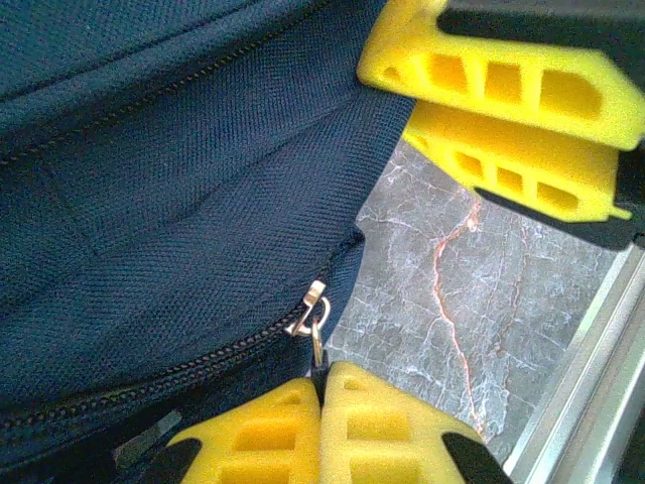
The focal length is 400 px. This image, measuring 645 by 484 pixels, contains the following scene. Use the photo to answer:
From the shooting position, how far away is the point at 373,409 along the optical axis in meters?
0.072

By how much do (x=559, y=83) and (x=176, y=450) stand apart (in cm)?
8.4

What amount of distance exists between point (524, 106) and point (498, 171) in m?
0.029

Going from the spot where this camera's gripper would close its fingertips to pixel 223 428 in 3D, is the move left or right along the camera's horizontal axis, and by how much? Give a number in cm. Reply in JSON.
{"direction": "left", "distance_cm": 1.7}

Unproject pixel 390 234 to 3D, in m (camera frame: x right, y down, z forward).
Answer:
(0.033, -0.004, 0.180)

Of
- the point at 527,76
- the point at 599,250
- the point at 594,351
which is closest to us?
the point at 527,76

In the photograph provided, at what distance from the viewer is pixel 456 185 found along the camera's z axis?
7.91 inches

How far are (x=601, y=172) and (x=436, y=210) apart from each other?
11.3 centimetres

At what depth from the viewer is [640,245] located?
0.281ft

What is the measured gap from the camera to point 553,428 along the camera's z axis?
172mm

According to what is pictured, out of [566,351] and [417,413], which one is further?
[566,351]

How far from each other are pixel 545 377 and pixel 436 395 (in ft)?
0.194

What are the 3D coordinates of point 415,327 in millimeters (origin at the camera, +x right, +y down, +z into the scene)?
(42, 36, 169)

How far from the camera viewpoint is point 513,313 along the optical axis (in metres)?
0.187

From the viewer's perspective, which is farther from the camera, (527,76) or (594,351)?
(594,351)

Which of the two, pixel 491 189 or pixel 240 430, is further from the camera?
pixel 491 189

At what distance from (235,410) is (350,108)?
0.071m

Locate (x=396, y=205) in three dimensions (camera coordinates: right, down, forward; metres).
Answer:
(0.037, -0.018, 0.186)

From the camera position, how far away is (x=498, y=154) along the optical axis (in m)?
0.089

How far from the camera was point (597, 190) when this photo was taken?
3.09 inches

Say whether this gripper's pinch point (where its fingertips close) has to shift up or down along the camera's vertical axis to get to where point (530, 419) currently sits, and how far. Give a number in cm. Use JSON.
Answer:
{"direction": "down", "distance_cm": 4.3}

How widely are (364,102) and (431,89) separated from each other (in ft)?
0.059

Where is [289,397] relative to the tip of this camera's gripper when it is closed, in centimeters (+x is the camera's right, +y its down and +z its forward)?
(-0.7, -0.4, -1.5)

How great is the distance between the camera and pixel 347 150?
9.3 cm

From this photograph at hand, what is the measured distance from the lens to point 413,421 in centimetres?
6.8

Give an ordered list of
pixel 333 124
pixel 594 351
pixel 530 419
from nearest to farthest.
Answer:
pixel 333 124 < pixel 530 419 < pixel 594 351

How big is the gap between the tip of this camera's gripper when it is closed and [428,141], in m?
0.068
